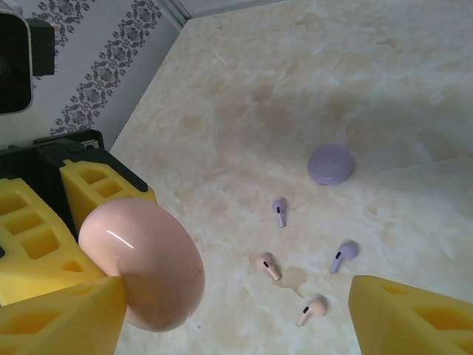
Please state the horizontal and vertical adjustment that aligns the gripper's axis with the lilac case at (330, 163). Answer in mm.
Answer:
102 millimeters to the right, then 48 millimeters down
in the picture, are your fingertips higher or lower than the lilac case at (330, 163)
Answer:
lower
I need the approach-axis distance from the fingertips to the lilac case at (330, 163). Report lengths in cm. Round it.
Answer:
22 centimeters
